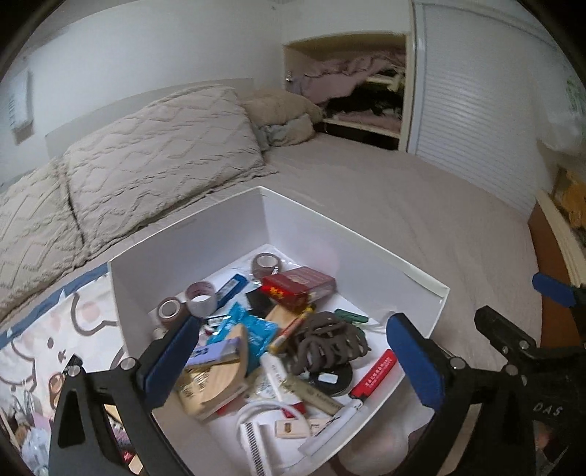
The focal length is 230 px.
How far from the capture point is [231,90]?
2.184 feet

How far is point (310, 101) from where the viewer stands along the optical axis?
1009 mm

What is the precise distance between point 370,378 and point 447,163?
36.53 inches

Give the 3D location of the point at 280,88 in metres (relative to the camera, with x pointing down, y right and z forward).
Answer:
(-1.037, -0.066, 1.157)

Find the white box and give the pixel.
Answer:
(304,223)

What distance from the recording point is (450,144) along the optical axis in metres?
0.676

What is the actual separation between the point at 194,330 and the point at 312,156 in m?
0.876

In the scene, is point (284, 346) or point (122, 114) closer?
point (284, 346)

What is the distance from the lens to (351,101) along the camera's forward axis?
40.94 inches

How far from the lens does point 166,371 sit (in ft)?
0.233

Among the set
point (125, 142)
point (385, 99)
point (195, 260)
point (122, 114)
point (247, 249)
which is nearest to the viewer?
point (195, 260)

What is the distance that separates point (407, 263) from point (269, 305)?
175mm

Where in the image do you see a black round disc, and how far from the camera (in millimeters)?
[332, 379], 211 millimeters

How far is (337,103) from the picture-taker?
3.563 ft

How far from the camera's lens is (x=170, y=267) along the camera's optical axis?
0.298 m

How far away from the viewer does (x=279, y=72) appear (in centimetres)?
108.1

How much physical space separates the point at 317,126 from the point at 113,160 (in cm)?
108.0

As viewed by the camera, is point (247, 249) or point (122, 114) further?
point (122, 114)

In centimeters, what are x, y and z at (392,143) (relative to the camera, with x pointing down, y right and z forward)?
(-51.9, 48.9, 91.8)
